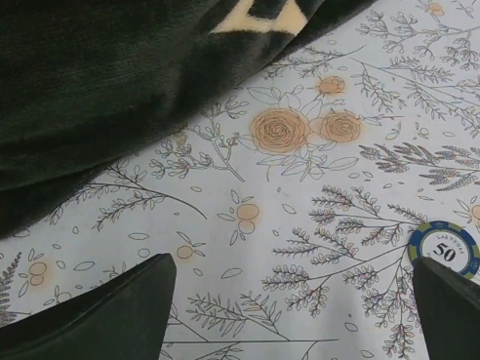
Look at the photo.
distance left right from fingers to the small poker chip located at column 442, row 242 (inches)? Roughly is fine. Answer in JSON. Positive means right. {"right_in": 3}
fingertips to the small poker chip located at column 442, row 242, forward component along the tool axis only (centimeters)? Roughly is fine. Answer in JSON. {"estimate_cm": 6}
